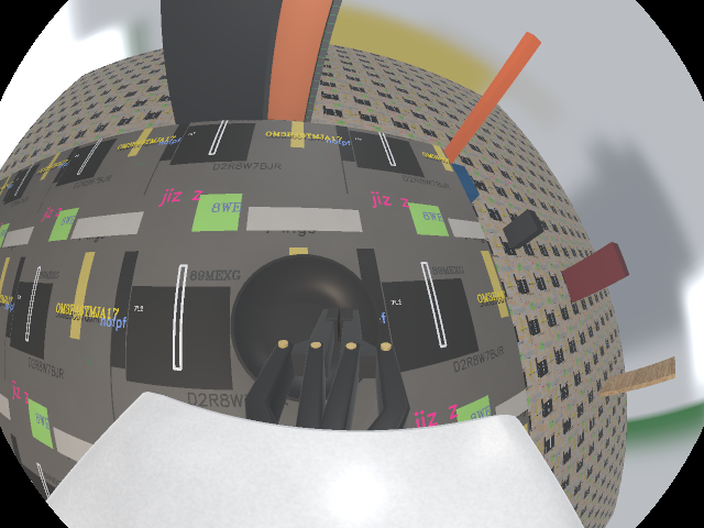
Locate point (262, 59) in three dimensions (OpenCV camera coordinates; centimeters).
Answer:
(-43.9, -99.9, 82.4)

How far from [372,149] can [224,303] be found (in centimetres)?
31.8

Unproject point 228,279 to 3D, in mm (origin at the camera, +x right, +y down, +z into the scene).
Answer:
(-123, 16, 218)

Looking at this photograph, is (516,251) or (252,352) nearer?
(252,352)

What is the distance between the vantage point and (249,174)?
279 mm

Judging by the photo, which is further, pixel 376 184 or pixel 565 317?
pixel 565 317

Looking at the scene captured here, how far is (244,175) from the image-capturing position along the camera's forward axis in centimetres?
27.6

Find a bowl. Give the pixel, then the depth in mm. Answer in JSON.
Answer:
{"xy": [296, 310], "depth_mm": 222}

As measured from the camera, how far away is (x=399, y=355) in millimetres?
233

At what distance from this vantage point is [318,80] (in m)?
1.209

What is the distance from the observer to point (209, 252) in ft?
0.733

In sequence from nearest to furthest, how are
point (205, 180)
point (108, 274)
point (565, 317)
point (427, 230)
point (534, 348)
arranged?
1. point (108, 274)
2. point (205, 180)
3. point (427, 230)
4. point (534, 348)
5. point (565, 317)

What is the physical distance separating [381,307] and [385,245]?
0.253 ft

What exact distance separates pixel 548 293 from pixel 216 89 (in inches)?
108.62

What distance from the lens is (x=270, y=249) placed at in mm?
245

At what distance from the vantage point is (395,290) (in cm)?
26.5

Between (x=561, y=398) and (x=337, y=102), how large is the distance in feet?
10.371

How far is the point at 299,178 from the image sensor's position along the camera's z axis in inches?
11.69
